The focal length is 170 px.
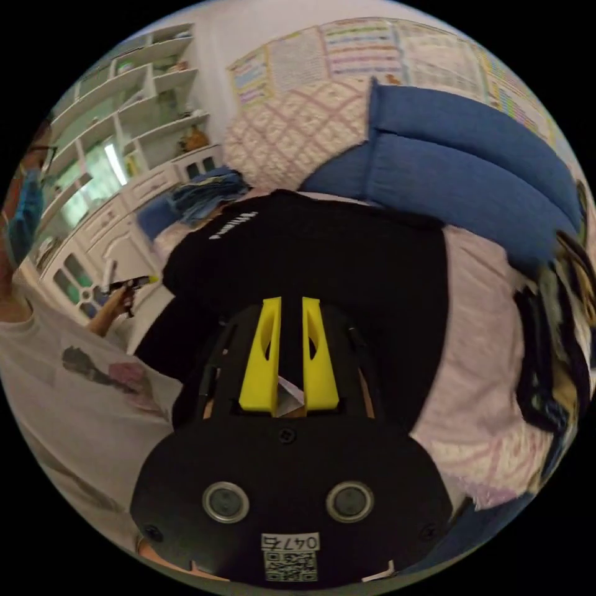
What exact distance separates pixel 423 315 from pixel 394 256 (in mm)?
275

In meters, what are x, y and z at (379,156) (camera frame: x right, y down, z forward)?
(0.423, -0.798, 0.688)

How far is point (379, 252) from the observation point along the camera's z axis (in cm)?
63.8

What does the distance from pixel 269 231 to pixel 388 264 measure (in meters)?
0.598

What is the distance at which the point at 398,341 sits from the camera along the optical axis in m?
0.428

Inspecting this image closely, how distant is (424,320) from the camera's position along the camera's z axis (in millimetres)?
445

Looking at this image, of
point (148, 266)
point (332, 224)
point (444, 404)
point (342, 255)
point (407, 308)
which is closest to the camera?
point (444, 404)

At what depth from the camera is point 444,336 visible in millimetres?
404

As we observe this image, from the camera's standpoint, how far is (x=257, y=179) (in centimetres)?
118.5

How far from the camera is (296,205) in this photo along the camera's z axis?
97.9 centimetres

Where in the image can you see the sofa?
(471,155)

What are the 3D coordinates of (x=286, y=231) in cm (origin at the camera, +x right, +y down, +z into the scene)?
(-7.1, -36.0, 81.8)

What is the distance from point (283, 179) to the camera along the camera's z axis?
42.19 inches

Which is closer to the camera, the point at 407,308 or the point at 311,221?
the point at 407,308

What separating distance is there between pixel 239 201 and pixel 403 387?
152.2 cm

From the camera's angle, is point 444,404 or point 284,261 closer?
point 444,404

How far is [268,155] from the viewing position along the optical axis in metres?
1.009

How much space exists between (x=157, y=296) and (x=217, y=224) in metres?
1.767
